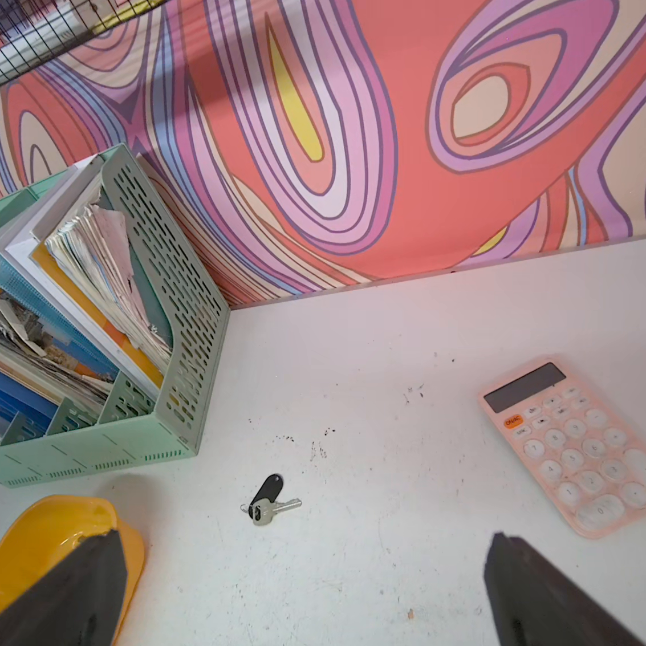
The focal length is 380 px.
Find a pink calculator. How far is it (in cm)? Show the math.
Location: (605, 478)
Endpoints: (535, 477), (618, 414)
Apparent size = sqrt((618 - 535)^2 + (477 - 414)^2) = 104 px
Actual size: about 9.4 cm
Depth = focal length * actual size / apparent size = 380 * 9.4 / 104 = 34.3 cm
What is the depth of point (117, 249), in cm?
42.8
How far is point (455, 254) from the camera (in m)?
0.56
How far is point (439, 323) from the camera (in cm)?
48.8
